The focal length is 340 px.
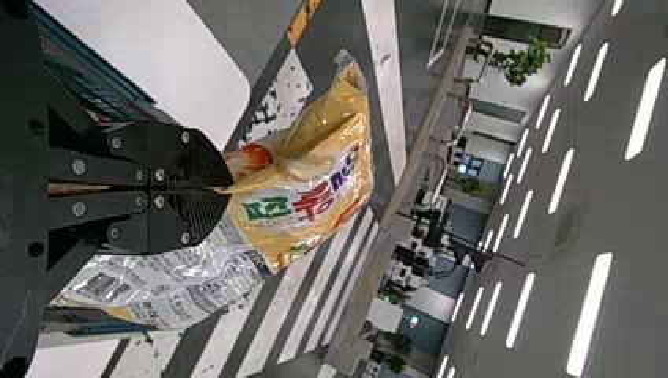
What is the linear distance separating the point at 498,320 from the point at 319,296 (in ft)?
14.23

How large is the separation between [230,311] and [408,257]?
6915 millimetres

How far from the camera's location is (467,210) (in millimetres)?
13324

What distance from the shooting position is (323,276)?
416.7 cm

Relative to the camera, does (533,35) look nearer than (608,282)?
No

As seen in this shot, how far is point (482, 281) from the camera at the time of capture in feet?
31.77

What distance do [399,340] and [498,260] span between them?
17.774 feet

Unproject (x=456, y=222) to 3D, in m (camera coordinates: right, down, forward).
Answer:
(4.724, 1.378, 13.235)

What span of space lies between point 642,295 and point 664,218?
0.69 m

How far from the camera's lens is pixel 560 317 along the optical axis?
4.00 meters

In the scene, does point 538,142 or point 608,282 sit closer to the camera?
point 608,282

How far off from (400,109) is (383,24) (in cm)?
174.3

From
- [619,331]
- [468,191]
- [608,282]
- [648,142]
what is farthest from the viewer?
[468,191]

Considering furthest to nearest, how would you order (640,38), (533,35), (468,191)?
(468,191)
(533,35)
(640,38)

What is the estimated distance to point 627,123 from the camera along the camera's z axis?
169.25 inches

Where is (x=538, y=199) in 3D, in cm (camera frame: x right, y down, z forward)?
(433.4, 25.2, 722.4)

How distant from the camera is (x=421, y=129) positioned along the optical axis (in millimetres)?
6642

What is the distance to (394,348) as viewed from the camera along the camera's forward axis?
12.22 m

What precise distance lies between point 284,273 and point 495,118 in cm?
1289.6

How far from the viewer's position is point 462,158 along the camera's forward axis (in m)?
13.82

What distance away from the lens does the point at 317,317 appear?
4575 mm

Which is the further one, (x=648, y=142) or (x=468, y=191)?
(x=468, y=191)

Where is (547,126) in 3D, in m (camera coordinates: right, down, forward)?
(5.681, -1.619, 9.038)
